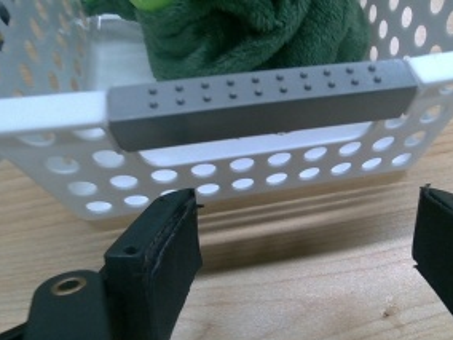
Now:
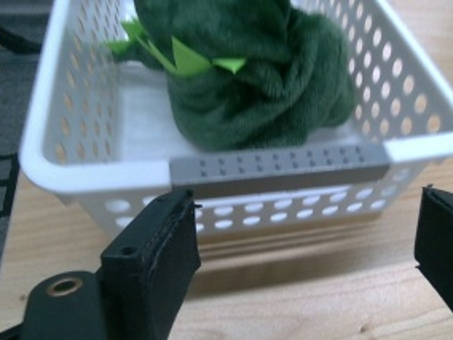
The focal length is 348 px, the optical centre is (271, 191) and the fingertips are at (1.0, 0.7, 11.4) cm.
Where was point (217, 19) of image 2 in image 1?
out of view
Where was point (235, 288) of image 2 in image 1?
[226, 267]
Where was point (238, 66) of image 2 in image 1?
out of view
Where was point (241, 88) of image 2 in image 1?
[224, 21]
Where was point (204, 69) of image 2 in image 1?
out of view
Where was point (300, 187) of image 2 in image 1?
[295, 129]
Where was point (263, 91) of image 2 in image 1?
[251, 22]
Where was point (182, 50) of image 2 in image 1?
out of view
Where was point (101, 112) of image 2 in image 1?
[61, 64]
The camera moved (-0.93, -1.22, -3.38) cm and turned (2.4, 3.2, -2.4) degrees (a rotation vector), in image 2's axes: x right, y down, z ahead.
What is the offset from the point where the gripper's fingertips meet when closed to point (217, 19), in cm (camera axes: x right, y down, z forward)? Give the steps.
In image 1: out of view, so can't triangulate
Depth ≈ 15.7 cm
Right of the camera = (x - centre x) · depth / focal length = (217 - 271) · 15.7 / 348 = -2.4 cm
Down from the camera = (y - centre y) · depth / focal length = (19 - 191) · 15.7 / 348 = -7.8 cm
Offset = (right, down, depth) - fingertips = (-2.4, -7.8, 15.7) - (1.0, 0.7, 11.4) = (-3.4, -8.5, 4.3) cm
Would the fingertips close on that exact spot? no
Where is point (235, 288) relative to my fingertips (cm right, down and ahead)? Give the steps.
In image 1: (226, 267)
Lens distortion: small
With the camera's turn undone = (226, 267) rotated by (-2.4, -3.2, 2.4) degrees = (202, 281)
Parallax in x = 202 - 235 = -33 px
Pixels from centre = 202 - 271 = -69 px
Depth = (focal length · move right - pixels from centre · move ahead) / parallax = (348 · (-0.93) - (-69) · (-3.38)) / (-33) = (-323.64 - 233.22) / (-33) = -556.86 / (-33) = 16.9 cm
Right of the camera = (x - centre x) · depth / focal length = (235 - 271) · 16.9 / 348 = -1.7 cm
Down from the camera = (y - centre y) · depth / focal length = (288 - 191) · 16.9 / 348 = 4.7 cm
Offset = (right, down, depth) - fingertips = (-1.7, 4.7, 16.9) - (1.0, 0.7, 11.4) = (-2.7, 4.0, 5.5) cm
Would the fingertips close on that exact spot? no
